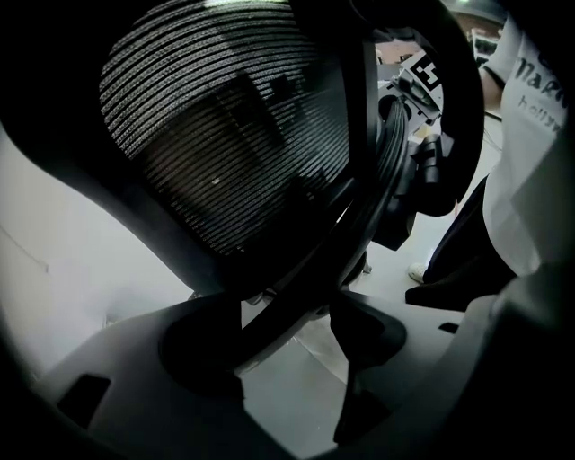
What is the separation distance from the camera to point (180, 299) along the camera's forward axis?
0.94m

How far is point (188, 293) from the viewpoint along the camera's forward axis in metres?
0.98
